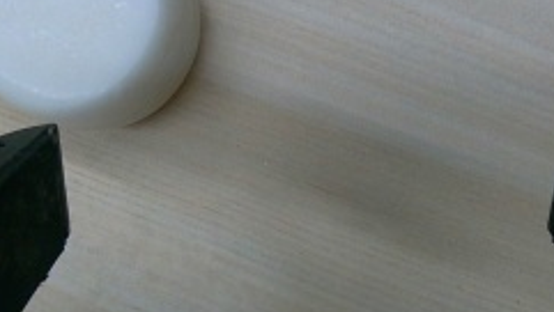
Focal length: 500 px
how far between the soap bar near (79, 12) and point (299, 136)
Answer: In the real scene, the soap bar near (79, 12) and point (299, 136) are separated by 3.0 in, point to point.
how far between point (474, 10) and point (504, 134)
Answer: In the real scene, point (474, 10) and point (504, 134) are separated by 1.6 in, point to point.
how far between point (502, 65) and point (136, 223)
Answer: In the real scene, point (502, 65) and point (136, 223) are separated by 5.1 in, point to point.
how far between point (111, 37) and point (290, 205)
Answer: In the real scene, point (111, 37) and point (290, 205) are separated by 3.0 in, point to point.
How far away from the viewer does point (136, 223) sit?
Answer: From where the picture was taken, point (136, 223) is about 6.7 in away.
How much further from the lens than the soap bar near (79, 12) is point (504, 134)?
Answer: Point (504, 134) is more remote from the camera than the soap bar near (79, 12) by 0.8 in.
